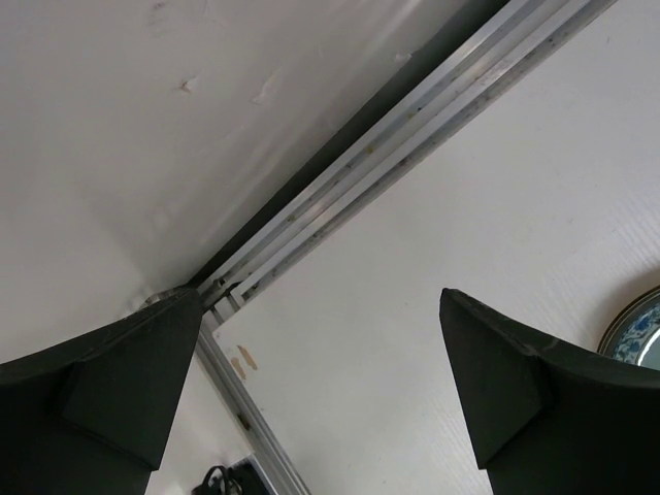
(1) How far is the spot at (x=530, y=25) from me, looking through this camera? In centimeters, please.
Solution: 29 centimeters
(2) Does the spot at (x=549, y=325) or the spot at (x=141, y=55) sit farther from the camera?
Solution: The spot at (x=549, y=325)
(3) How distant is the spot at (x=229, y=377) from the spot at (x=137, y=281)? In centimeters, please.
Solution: 15 centimeters
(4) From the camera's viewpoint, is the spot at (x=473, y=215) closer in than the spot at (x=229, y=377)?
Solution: Yes
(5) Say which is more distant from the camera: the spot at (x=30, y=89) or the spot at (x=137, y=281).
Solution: The spot at (x=137, y=281)
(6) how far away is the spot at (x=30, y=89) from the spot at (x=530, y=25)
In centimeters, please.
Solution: 32 centimeters
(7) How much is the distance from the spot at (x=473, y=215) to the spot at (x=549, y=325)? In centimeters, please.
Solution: 10 centimeters
